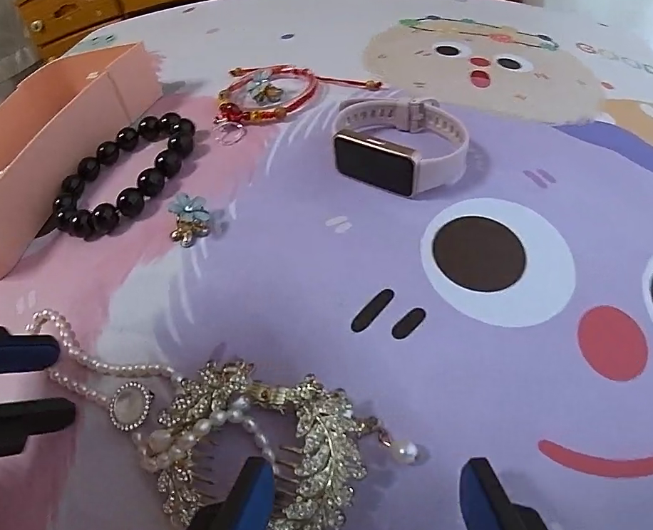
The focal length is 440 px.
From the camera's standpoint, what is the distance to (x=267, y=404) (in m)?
0.142

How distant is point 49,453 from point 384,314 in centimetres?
15.2

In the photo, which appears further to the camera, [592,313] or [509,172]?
[509,172]

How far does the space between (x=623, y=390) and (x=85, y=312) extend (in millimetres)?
234

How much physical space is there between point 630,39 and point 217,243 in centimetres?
44.6

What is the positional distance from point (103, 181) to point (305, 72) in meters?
0.144

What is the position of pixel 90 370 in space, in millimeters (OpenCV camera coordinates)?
(-103, 40, 165)

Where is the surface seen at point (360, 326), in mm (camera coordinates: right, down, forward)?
(13, 23, 161)

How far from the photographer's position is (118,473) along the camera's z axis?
0.137 metres

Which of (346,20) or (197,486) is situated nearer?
(197,486)

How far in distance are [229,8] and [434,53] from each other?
0.250 meters

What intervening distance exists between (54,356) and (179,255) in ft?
0.238

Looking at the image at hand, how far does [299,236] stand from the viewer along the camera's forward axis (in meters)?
0.191

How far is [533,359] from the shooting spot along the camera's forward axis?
144mm

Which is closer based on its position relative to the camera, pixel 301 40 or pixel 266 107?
pixel 266 107

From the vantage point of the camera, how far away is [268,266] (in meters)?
0.183

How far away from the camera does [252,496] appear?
94 millimetres

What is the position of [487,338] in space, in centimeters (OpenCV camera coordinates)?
(5.9, 2.6, 15.1)

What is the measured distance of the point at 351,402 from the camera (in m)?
0.142

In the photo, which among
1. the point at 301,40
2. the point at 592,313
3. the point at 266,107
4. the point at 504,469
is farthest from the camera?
the point at 301,40

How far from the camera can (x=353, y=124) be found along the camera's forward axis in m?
0.225

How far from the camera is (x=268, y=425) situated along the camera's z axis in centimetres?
14.1

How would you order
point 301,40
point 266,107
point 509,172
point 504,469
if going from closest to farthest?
point 504,469 → point 509,172 → point 266,107 → point 301,40
